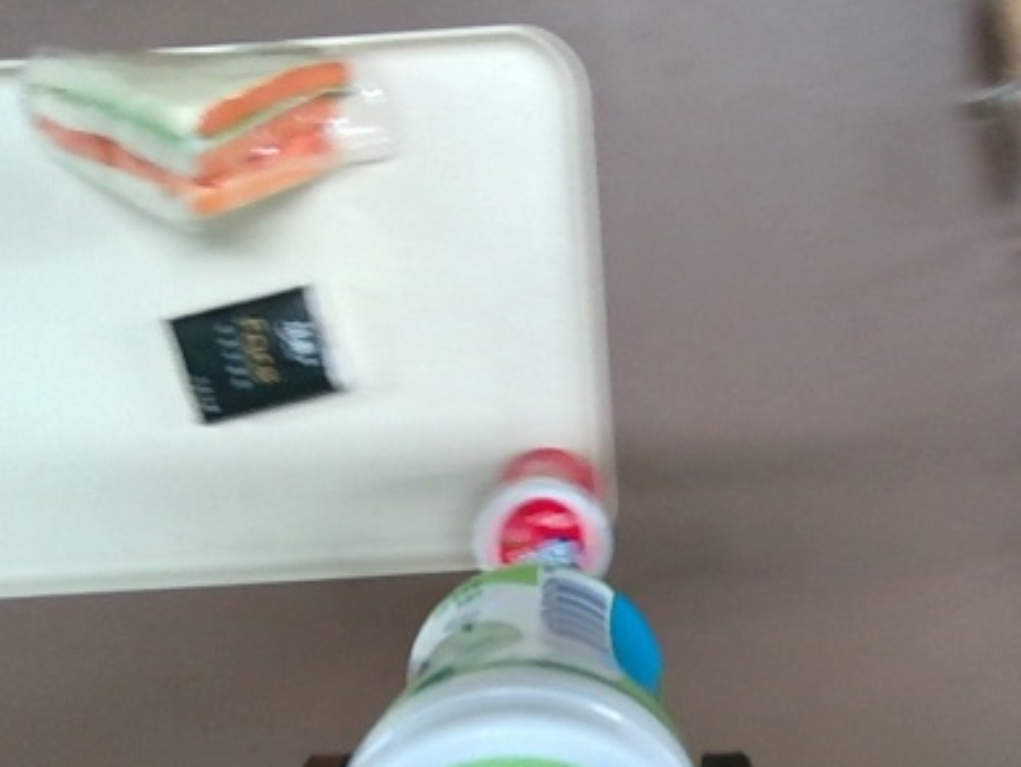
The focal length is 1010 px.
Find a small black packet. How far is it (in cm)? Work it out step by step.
Pixel: (257, 354)
Edges: (188, 372), (325, 337)
Apparent size = sqrt((325 - 188)^2 + (372 - 337)^2) = 141 px
Actual size: about 6.9 cm
Depth = focal length * actual size / apparent size = 1010 * 6.9 / 141 = 49.4 cm
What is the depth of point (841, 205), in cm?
49.6
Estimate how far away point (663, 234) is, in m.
0.499
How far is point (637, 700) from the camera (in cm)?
14.1
